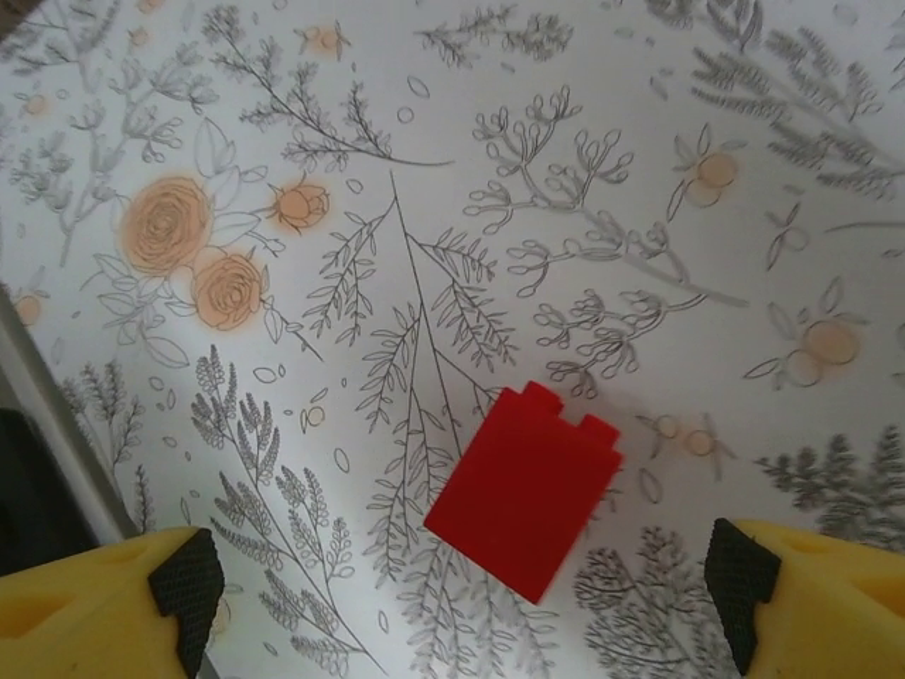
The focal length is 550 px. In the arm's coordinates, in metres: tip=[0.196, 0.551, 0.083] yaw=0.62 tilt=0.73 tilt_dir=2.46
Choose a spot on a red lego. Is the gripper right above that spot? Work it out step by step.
Red lego: pixel (526, 487)
Spot straight below the gripper: (496, 534)
Gap right in the image: about 0.007 m
Gap up in the image: about 0.010 m
Image right, in the arm's axes = (cos(yaw), sin(yaw)) = (cos(0.62), sin(0.62)) = (0.814, 0.581)
Image up, in the arm's axes = (-sin(yaw), cos(yaw)) = (-0.581, 0.814)
Move = gap right * image right + gap up * image up = 0.007 * (0.814, 0.581) + 0.010 * (-0.581, 0.814) = (0.000, 0.012) m
New position = tip + move = (0.196, 0.551) + (0.000, 0.012) = (0.196, 0.563) m
Distance to move = sqrt(0.000^2 + 0.012^2) = 0.012 m
Lined up (within 0.02 m)? 0.012 < 0.02, so yes
